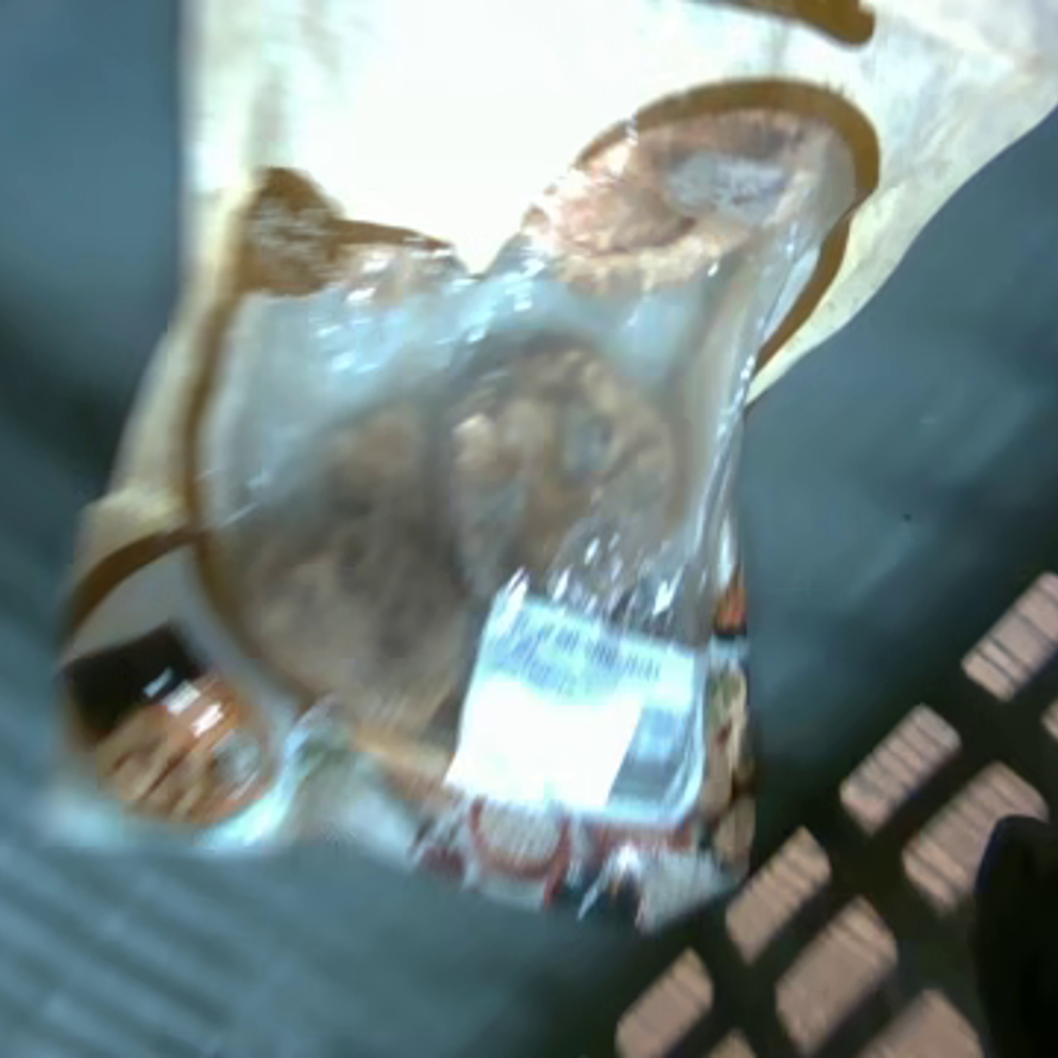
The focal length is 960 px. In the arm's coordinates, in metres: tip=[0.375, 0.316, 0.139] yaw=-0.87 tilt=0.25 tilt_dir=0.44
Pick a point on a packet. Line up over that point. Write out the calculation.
Packet: at (433, 542)
Going straight down, the gripper lands at: (416, 604)
Gap right in the picture ~ 0.003 m
Gap up in the picture ~ 0.012 m
Picture right, in the arm's axes = (cos(yaw), sin(yaw)) = (cos(-0.87), sin(-0.87)) = (0.645, -0.764)
Picture up, in the arm's axes = (-sin(yaw), cos(yaw)) = (0.764, 0.645)
Move = gap right * picture right + gap up * picture up = 0.003 * (0.645, -0.764) + 0.012 * (0.764, 0.645) = (0.011, 0.005) m
Target = tip + move = (0.375, 0.316) + (0.011, 0.005) = (0.386, 0.321) m
Length of the move = sqrt(0.011**2 + 0.005**2) = 0.012 m
Lined up already (within 0.02 m)? 0.012 < 0.02, so yes
